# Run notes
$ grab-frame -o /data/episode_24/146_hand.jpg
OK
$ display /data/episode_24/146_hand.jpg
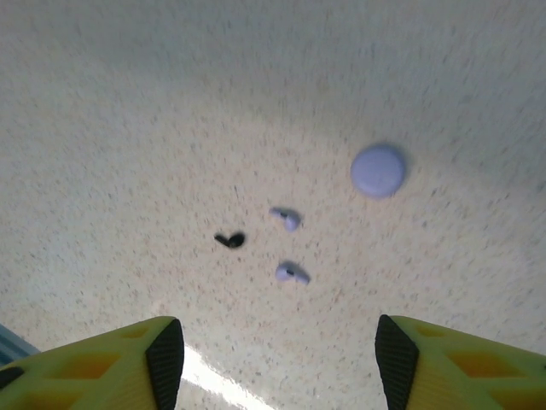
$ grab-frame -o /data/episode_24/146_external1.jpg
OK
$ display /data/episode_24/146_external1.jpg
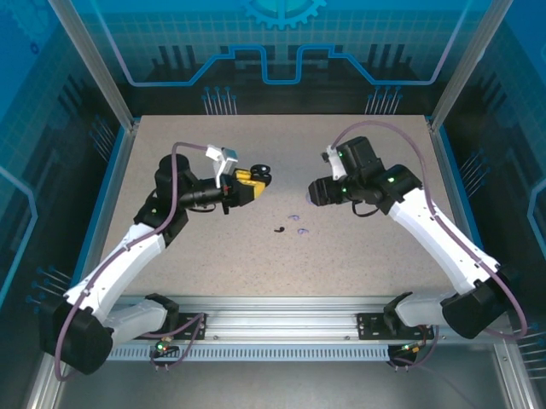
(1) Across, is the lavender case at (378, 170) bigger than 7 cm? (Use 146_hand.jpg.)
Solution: No.
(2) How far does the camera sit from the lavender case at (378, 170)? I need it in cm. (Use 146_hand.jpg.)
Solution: Approximately 30.6 cm.
